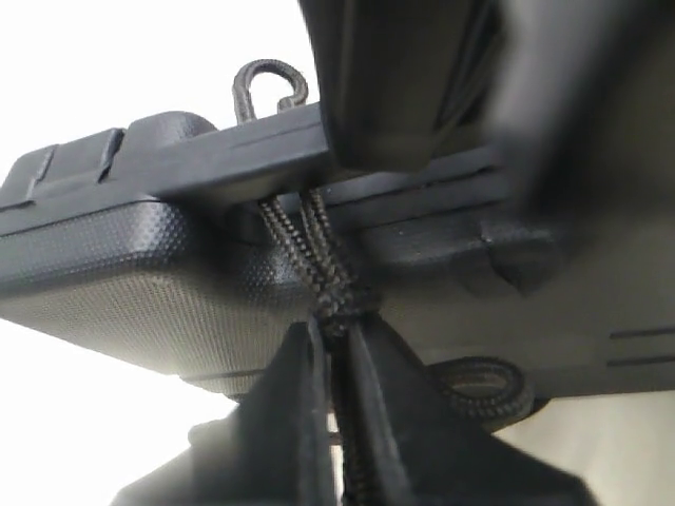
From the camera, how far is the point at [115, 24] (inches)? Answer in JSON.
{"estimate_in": 15.8}
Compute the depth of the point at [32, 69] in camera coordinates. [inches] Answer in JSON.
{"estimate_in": 14.2}
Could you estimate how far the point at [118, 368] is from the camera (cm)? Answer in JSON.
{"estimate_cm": 38.8}
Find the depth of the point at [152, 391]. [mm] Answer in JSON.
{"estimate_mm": 364}
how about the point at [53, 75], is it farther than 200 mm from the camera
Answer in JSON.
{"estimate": true}
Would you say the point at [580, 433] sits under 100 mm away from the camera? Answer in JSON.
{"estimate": false}
